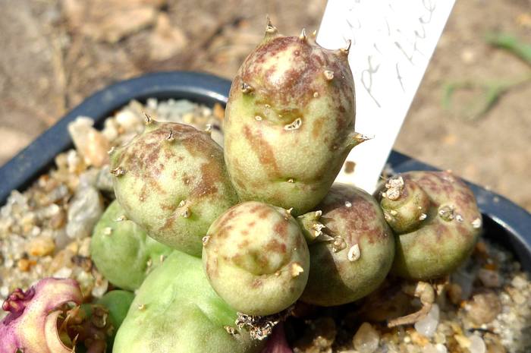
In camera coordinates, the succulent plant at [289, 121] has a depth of 113 millimetres.
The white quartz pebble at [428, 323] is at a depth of 146 millimetres.
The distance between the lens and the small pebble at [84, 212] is 161 millimetres.
